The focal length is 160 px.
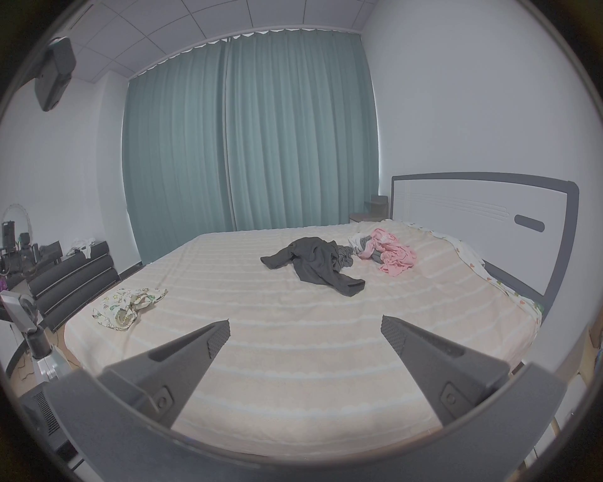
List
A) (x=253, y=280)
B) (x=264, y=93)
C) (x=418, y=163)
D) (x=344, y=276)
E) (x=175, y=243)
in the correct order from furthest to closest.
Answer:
1. (x=175, y=243)
2. (x=264, y=93)
3. (x=418, y=163)
4. (x=253, y=280)
5. (x=344, y=276)

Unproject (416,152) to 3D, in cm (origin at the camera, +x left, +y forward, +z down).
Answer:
(-93.7, 104.7, -72.2)

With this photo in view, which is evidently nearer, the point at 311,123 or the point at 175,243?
the point at 311,123

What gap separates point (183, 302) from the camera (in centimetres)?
51.1

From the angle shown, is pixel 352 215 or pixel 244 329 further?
pixel 352 215

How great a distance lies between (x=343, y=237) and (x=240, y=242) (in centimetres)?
76.9

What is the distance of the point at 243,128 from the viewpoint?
4.806 ft

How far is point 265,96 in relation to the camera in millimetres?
1370

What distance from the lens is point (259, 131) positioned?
1.495 m

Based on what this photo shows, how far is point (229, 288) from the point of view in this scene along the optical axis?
0.609 metres

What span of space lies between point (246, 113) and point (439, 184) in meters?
1.895

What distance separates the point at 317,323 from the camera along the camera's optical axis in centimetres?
42.1

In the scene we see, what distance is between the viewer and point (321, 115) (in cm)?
147.6

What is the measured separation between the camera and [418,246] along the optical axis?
667 millimetres

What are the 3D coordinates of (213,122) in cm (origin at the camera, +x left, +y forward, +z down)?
(96.8, 140.6, -131.2)

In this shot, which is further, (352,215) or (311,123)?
(352,215)

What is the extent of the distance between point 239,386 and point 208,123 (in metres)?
2.174

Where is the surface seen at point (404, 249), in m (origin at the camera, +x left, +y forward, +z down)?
(-0.470, 0.658, 0.040)

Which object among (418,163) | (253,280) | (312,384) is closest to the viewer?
(312,384)

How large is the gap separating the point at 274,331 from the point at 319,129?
1.847 meters

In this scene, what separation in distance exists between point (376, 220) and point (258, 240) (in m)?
1.184

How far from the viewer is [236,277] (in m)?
0.688

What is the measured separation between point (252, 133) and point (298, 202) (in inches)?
35.89
